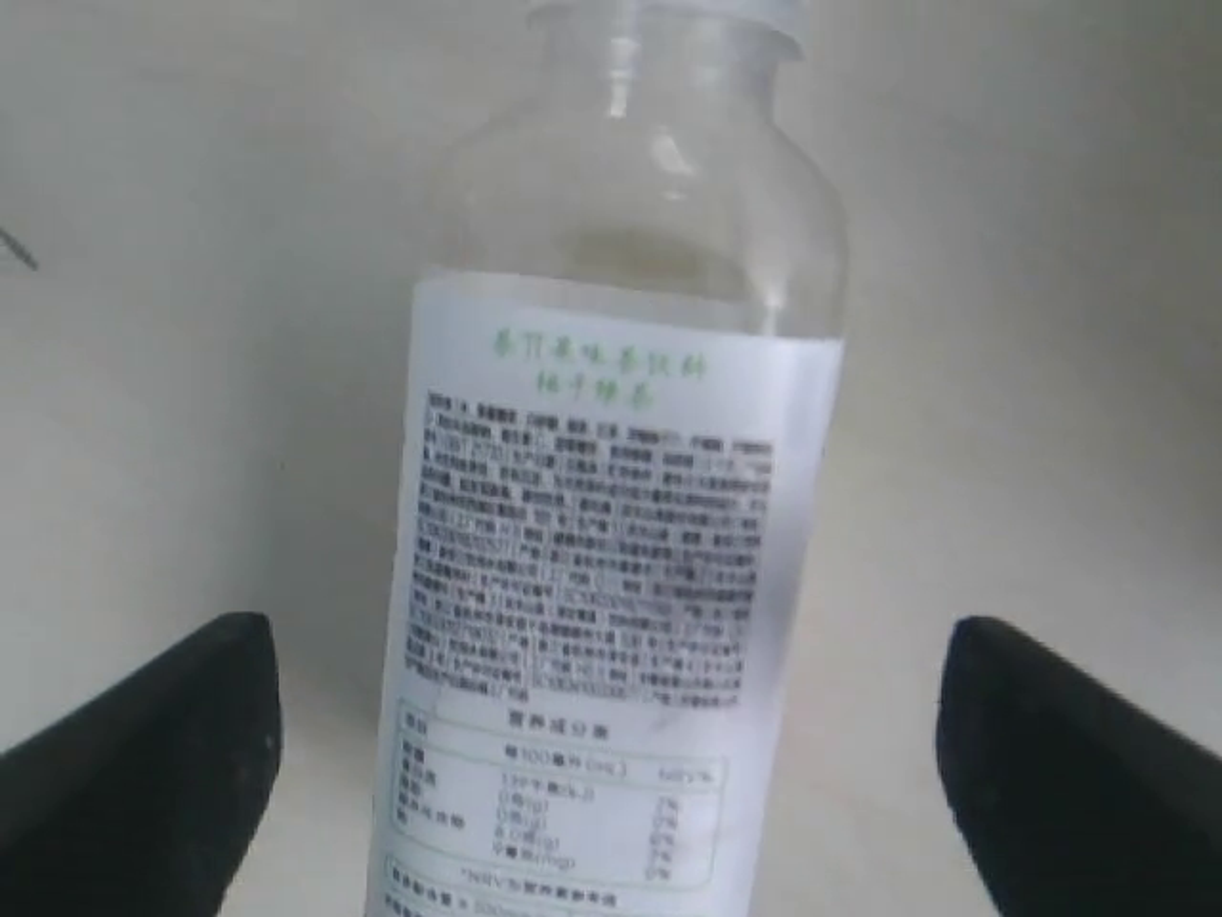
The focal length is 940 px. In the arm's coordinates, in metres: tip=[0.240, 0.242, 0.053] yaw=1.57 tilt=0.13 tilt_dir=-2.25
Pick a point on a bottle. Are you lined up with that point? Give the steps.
Bottle: pixel (646, 478)
Where the gripper would land: (604, 673)
Offset right in the picture ≈ 0.004 m
Offset up in the picture ≈ 0.027 m
Picture right, in the arm's axes = (cos(yaw), sin(yaw)) = (cos(1.57), sin(1.57)) = (0.001, 1.000)
Picture up, in the arm's axes = (-sin(yaw), cos(yaw)) = (-1.000, 0.001)
Move = offset right · picture right + offset up · picture up = 0.004 · (0.001, 1.000) + 0.027 · (-1.000, 0.001) = (-0.027, 0.004) m
New position = tip + move = (0.240, 0.242) + (-0.027, 0.004) = (0.213, 0.246) m
Length of the move = √((-0.027)² + 0.004²) = 0.027 m
Lined up (within 0.02 m)? 0.027 ≥ 0.02, so no
